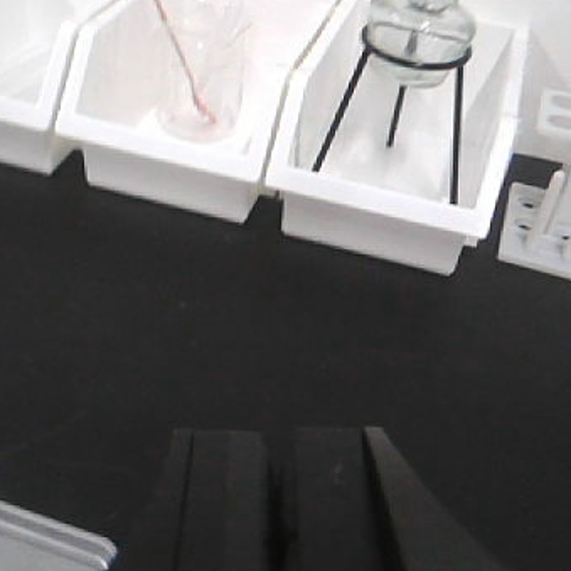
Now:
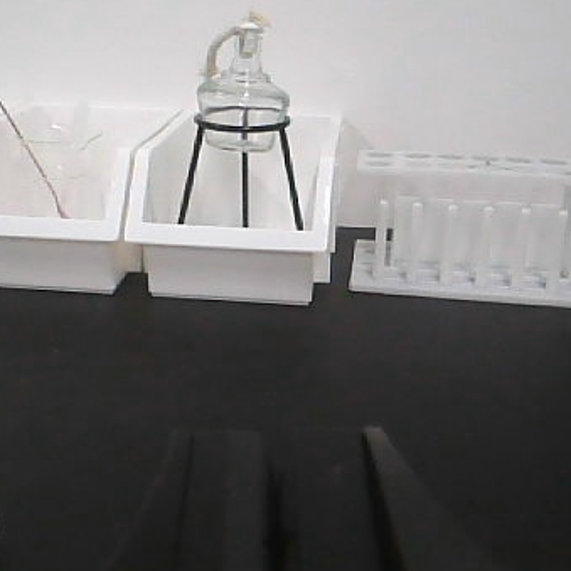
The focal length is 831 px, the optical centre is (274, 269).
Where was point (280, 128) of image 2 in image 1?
[457, 65]
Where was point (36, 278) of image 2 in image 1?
[166, 194]
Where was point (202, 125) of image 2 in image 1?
[369, 49]
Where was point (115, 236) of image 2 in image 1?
[255, 177]
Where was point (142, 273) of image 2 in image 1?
[276, 202]
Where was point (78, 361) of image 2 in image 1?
[205, 322]
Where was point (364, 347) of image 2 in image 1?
[505, 352]
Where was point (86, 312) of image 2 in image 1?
[216, 248]
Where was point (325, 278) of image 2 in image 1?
[473, 240]
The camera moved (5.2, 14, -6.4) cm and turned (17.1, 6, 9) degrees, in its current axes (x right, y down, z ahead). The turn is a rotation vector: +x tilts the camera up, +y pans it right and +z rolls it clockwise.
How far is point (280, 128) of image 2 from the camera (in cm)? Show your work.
In image 1: (457, 65)
Lens distortion: small
Without the rotation = (457, 65) rotated by (-17.1, -6, -9) degrees = (350, 299)
Shift in y = 299 - 128 = 171 px
Pixels from centre = 299 - 269 = 30 px
Depth = (focal length × move down - pixels from centre × move ahead) / shift = (831 × 14 - 30 × (-6.4)) / 171 = (11634 - (-192)) / 171 = 11826 / 171 = 69.2 cm
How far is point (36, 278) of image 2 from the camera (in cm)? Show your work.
In image 1: (166, 194)
Lens distortion: small
Without the rotation = (166, 194) rotated by (-17.1, -6, -9) degrees = (82, 471)
Shift in y = 471 - 278 = 193 px
Pixels from centre = 471 - 269 = 202 px
Depth = (focal length × move down - pixels from centre × move ahead) / shift = (831 × 14 - 202 × (-6.4)) / 193 = (11634 - (-1292.8)) / 193 = 12926.8 / 193 = 67.0 cm
